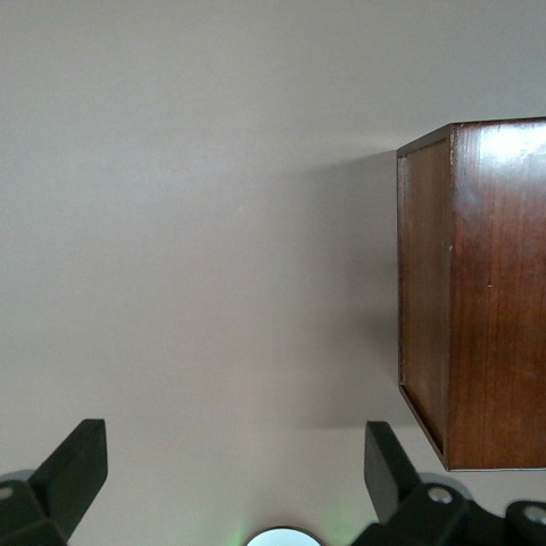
Euclidean distance to the box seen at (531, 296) from fingertips (cm) = 36.7
